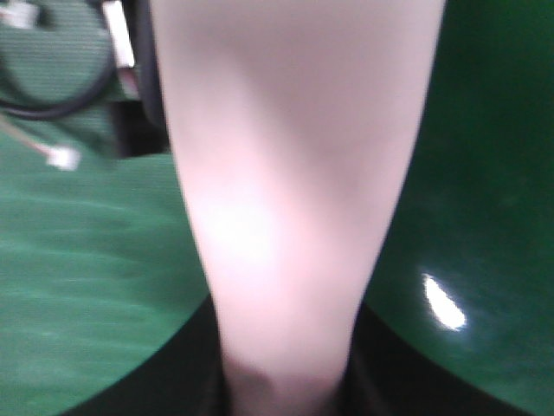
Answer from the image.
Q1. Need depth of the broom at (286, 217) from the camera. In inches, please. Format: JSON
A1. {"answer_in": 3}

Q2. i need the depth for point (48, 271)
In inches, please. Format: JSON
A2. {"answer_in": 6}

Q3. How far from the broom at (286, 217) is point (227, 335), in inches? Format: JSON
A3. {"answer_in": 1}

